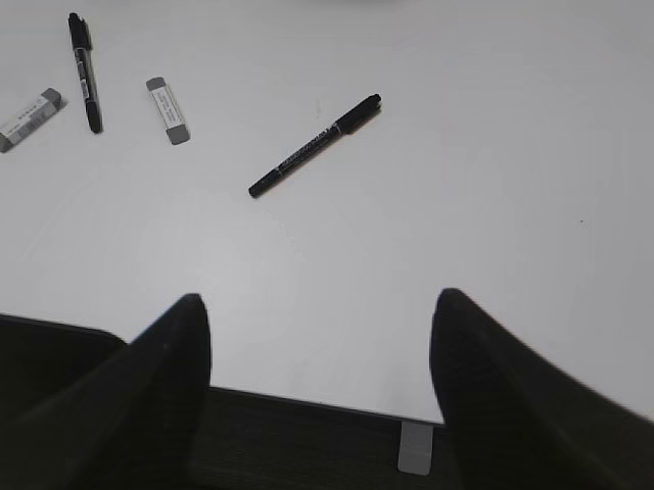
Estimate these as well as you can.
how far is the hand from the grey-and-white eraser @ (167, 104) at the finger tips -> 13.3 inches
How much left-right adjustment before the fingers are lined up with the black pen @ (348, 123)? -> 1.0 inches to the right
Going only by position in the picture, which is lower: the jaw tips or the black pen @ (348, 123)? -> the jaw tips
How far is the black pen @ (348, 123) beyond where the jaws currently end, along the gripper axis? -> 11.9 inches
